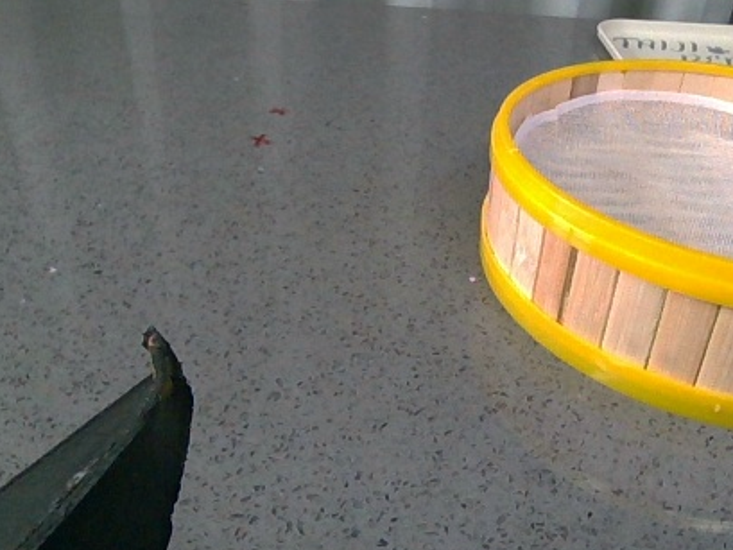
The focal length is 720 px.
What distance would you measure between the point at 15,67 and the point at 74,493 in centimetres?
57.0

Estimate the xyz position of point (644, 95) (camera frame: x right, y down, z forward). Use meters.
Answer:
(0.160, -0.103, 0.395)

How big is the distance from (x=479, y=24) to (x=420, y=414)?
0.53 metres

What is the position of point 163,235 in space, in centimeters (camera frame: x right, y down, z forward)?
(-9.9, -2.0, 35.9)

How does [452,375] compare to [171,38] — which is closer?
[452,375]

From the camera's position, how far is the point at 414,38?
2.124ft

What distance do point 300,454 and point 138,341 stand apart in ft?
0.30

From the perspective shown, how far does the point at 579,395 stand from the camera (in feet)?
0.88

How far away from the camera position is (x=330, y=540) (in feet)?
0.71

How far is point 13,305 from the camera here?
31.3cm

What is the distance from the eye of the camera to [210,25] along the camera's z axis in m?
0.67

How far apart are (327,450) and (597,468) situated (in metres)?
0.09

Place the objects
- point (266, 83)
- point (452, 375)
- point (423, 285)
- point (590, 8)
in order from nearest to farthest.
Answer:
1. point (452, 375)
2. point (423, 285)
3. point (266, 83)
4. point (590, 8)

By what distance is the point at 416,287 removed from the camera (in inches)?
12.73

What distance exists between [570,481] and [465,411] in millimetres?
45

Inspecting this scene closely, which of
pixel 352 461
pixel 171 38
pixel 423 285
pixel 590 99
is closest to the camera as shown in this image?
pixel 352 461

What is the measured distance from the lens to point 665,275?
0.769 feet

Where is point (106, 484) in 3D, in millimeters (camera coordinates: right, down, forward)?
(-27, 22, 79)

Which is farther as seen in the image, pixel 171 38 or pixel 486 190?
pixel 171 38

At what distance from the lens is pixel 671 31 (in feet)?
2.19

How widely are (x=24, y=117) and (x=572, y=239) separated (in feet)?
1.26

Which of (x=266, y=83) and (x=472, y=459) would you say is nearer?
(x=472, y=459)

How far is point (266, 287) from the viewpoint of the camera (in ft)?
1.06
